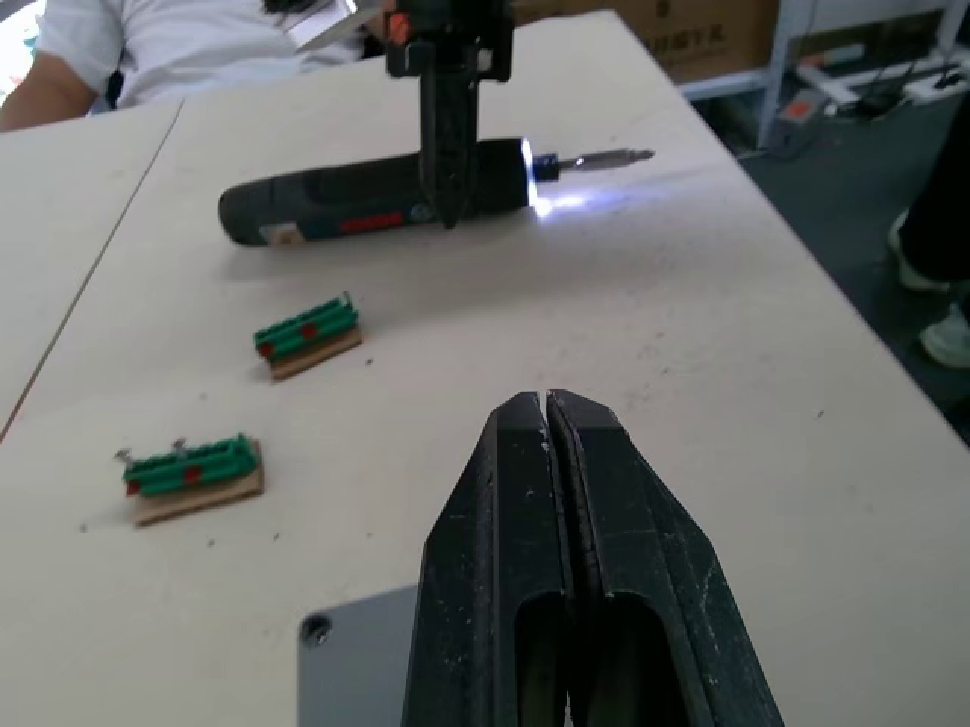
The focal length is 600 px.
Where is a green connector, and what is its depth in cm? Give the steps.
Pixel: (331, 318)
Edge pixels: (258, 351), (354, 308)
Span in pixels = sqrt((354 - 258)^2 + (351 - 308)^2) = 105 px
Real span: about 4.7 cm
Depth = focal length * real span / span in pixels = 600 * 4.7 / 105 = 26.9 cm
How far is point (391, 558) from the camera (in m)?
0.207
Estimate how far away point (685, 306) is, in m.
0.271
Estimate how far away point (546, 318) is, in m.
0.279
